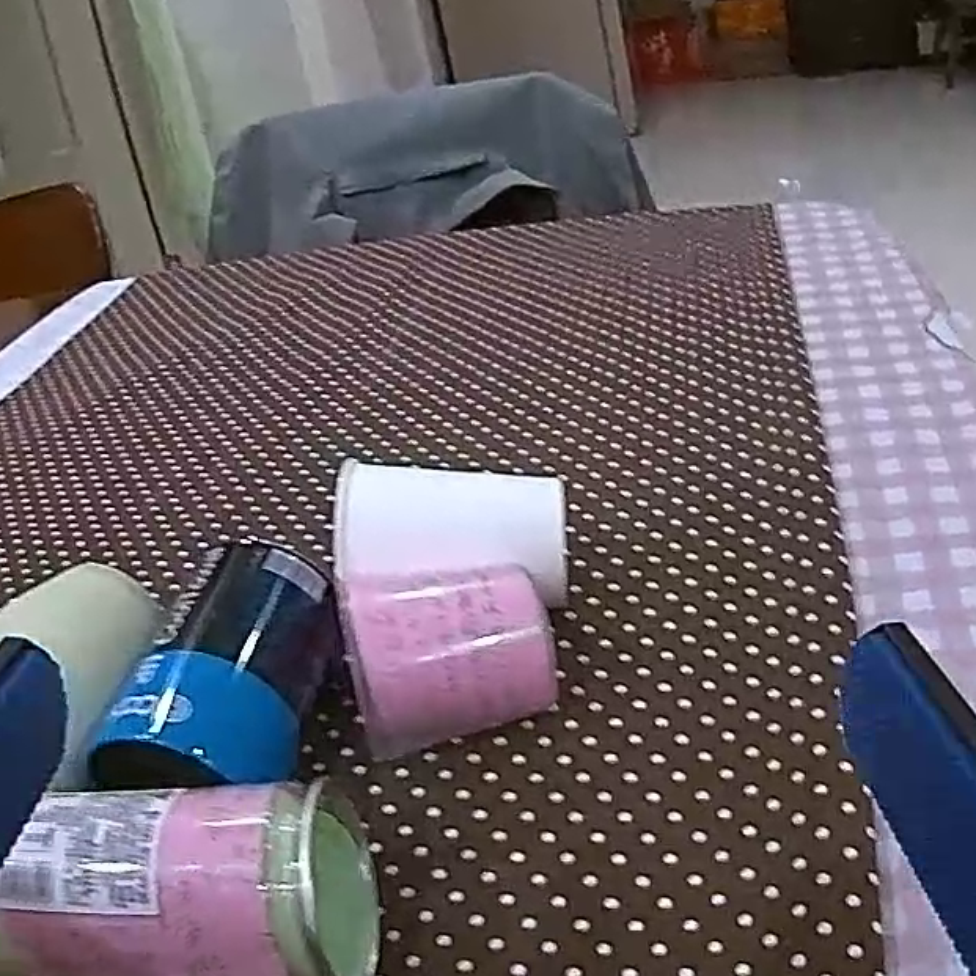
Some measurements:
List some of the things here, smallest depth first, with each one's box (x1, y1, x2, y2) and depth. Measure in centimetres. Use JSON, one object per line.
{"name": "blue black can", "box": [90, 542, 339, 791], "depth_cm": 29.3}
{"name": "pink cup", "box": [338, 566, 558, 758], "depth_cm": 30.6}
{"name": "white cup", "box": [333, 460, 567, 608], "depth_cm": 35.9}

